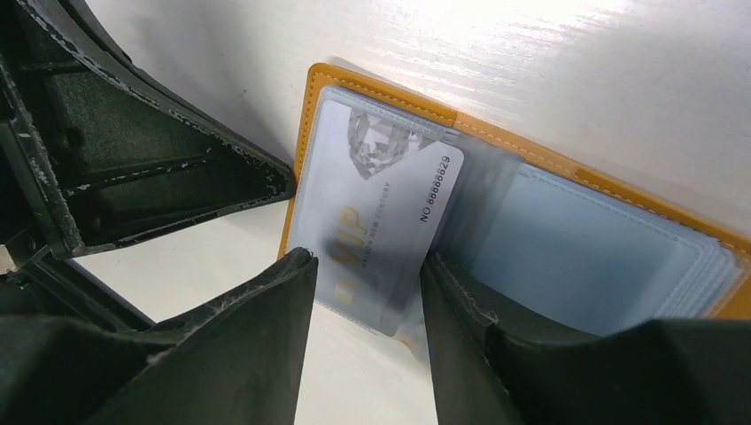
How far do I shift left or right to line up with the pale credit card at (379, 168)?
5 mm right
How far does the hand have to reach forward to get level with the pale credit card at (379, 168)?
21 mm
